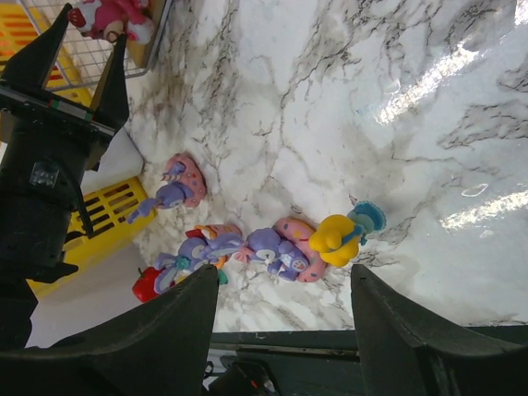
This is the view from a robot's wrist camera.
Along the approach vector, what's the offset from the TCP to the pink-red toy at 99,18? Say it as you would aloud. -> Twenty-three centimetres.
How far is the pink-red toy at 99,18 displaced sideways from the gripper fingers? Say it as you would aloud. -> Fifteen centimetres to the left.
